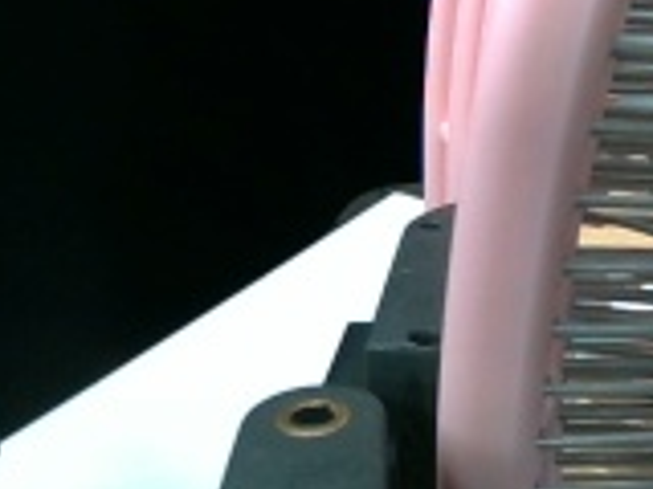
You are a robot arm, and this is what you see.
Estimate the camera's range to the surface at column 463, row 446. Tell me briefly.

Along the camera's viewing axis, the surface at column 463, row 446 is 6.8 cm out.

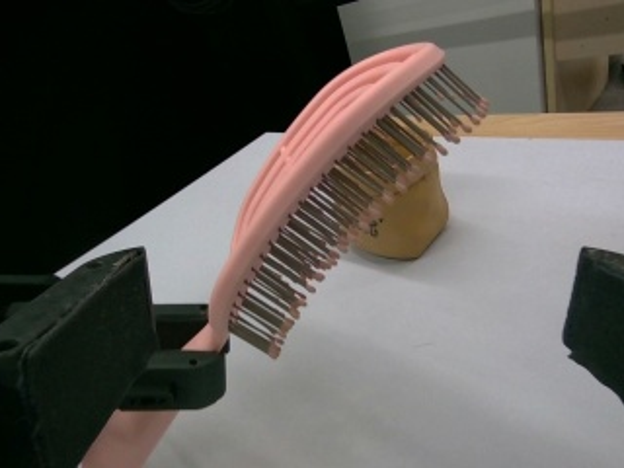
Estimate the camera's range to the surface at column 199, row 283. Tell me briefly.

Along the camera's viewing axis, the surface at column 199, row 283 is 37.9 cm out.

